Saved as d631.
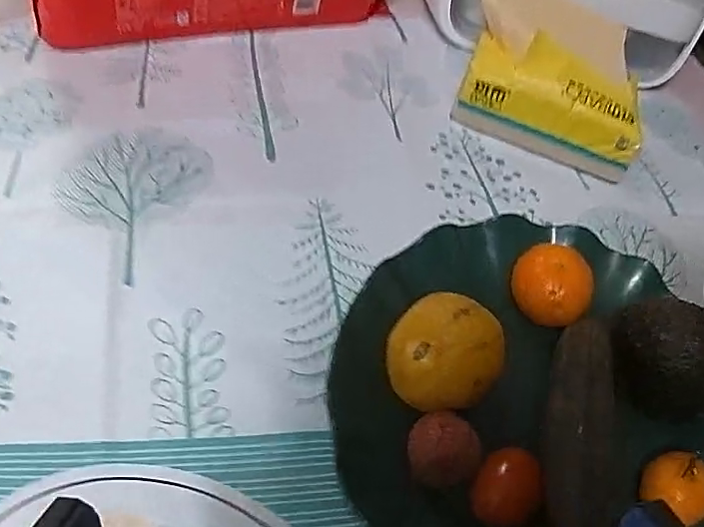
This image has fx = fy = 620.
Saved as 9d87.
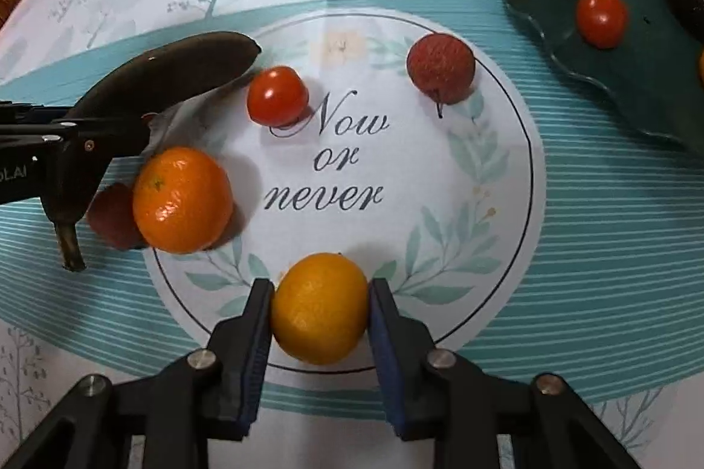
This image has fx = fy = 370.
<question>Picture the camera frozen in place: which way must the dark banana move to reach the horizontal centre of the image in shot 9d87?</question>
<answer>right</answer>
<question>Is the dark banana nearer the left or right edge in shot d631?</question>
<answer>right</answer>
